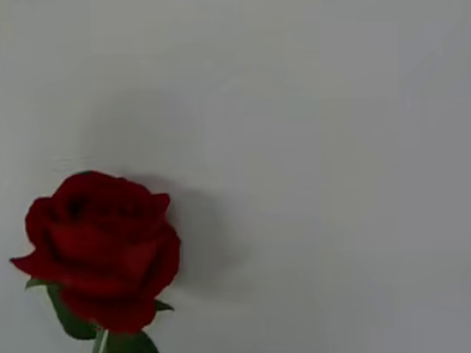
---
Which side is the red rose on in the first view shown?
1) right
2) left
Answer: 2
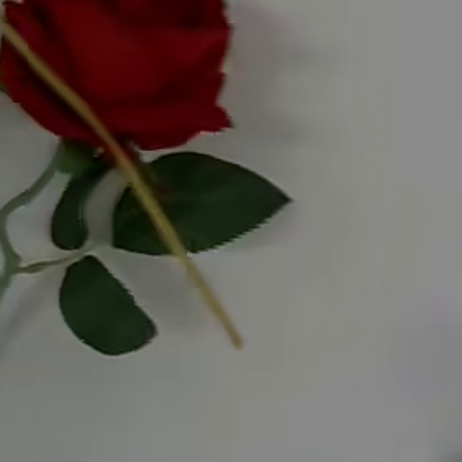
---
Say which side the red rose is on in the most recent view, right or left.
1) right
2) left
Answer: 2
